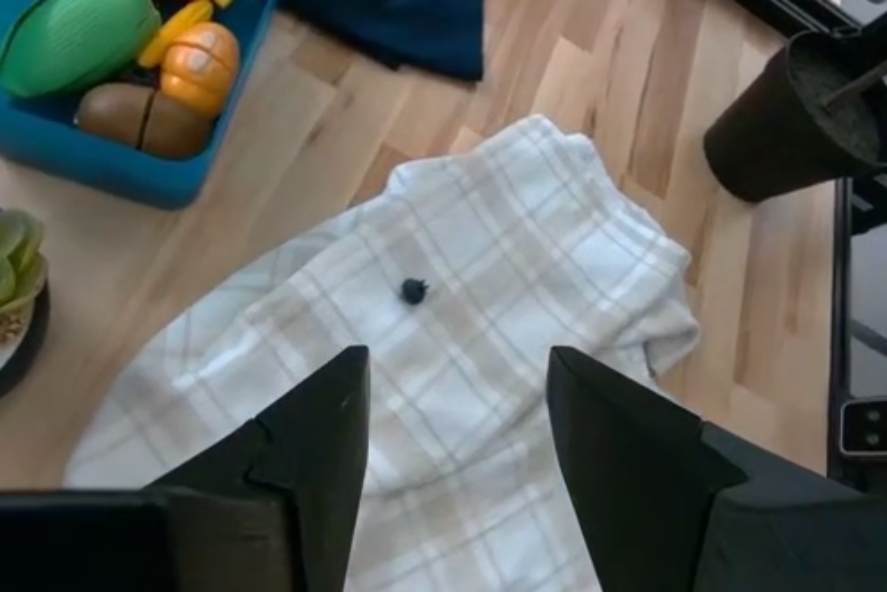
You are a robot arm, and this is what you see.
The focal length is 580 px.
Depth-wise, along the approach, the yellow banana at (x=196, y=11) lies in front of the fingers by 297 millimetres.
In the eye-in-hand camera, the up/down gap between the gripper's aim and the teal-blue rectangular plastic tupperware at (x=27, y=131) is 29 millimetres up.
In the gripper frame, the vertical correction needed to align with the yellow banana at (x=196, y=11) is 89 millimetres up.
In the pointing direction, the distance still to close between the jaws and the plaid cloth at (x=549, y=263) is 268 millimetres.
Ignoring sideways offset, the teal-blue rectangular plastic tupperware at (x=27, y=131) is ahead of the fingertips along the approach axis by 166 millimetres.
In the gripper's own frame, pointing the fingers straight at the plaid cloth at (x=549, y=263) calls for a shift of 77 millimetres right and 67 millimetres down.
